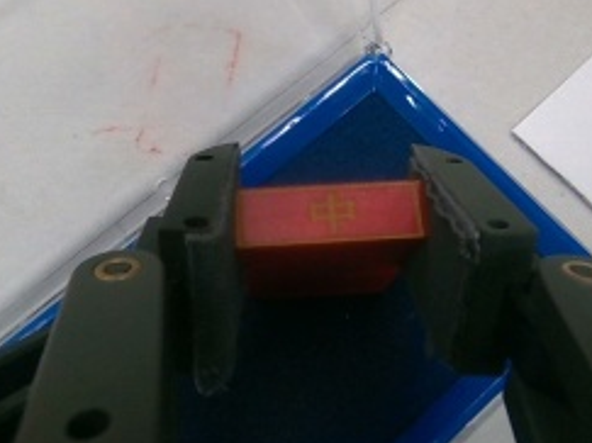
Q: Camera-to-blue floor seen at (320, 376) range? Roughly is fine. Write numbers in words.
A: twelve centimetres
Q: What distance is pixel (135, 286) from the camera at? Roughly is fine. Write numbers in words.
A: seven centimetres
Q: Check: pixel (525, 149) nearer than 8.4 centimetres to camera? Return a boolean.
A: false
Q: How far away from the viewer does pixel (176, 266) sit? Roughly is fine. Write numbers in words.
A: eight centimetres
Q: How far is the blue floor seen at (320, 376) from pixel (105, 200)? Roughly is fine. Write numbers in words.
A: eight centimetres
